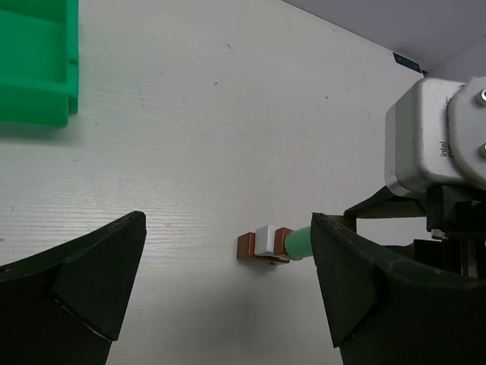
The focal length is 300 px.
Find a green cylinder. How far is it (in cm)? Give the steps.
Position in the image: (298, 241)
Edge pixels: (296, 231), (302, 258)
Size in the image = sqrt((302 - 296)^2 + (258 - 231)^2) = 28 px
Physical size: about 2.9 cm
Distance from the camera = focal length * physical size / size in the image = 300 * 2.9 / 28 = 31.1 cm
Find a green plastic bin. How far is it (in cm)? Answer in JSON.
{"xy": [39, 56], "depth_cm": 34.2}
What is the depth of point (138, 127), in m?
0.37
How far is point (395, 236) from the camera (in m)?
0.52
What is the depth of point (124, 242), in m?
0.12
